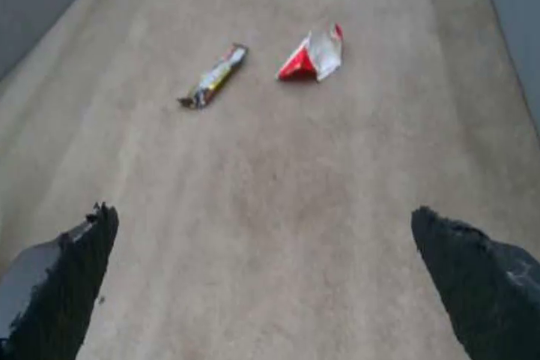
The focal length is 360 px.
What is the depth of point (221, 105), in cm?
77.5
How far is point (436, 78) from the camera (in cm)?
68.2
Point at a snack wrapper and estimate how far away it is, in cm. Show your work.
Location: (213, 76)
Opposite edges: (187, 107), (247, 48)
Span in the image = √((247 - 187)² + (107 - 48)²) = 84 px
Physical span ≈ 18.1 cm
Distance from the camera = focal length · physical span / span in the image = 360 · 18.1 / 84 = 77.6 cm
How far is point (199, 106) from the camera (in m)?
0.788
